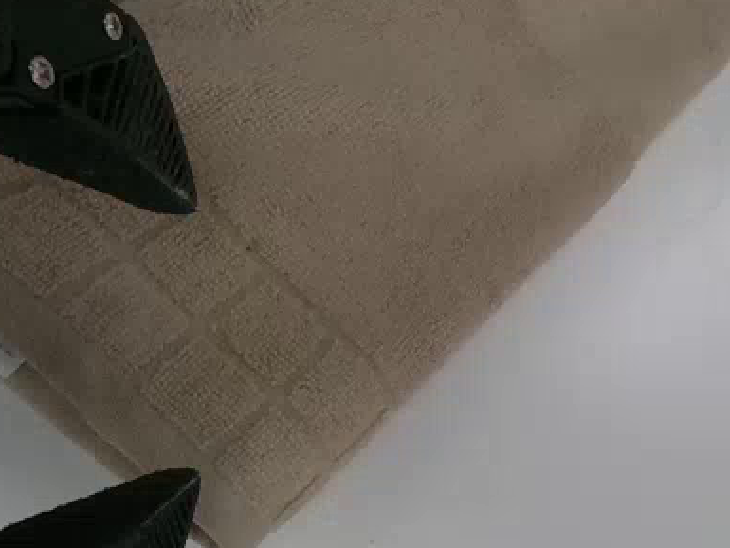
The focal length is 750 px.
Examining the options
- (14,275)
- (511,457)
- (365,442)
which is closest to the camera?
(14,275)

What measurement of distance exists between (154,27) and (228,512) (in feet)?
0.48

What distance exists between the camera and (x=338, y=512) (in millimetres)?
262

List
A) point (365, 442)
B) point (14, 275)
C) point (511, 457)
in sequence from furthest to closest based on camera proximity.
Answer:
point (511, 457) > point (365, 442) > point (14, 275)

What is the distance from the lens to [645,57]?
0.31 metres

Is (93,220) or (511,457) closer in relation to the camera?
(93,220)

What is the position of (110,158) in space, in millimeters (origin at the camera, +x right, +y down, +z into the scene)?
(-49, -22, 155)

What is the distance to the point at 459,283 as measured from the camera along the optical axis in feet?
0.87

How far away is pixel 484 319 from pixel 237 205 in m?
0.10

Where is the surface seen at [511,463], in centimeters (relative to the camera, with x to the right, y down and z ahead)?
(5.9, 7.7, 29.3)

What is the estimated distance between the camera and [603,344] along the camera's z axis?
31.5cm

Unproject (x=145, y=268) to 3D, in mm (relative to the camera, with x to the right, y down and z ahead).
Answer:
(-62, -1, 224)

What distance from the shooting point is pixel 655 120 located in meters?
0.31

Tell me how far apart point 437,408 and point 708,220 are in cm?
17.1

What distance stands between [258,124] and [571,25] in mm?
135

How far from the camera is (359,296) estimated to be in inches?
9.83

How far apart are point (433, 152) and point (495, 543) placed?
0.15 m

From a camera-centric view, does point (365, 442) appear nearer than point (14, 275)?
No

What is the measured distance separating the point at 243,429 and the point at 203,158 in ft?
0.27

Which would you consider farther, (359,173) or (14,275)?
(359,173)

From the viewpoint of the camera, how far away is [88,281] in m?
0.22

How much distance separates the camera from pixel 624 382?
32.0cm

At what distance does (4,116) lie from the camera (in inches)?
5.38
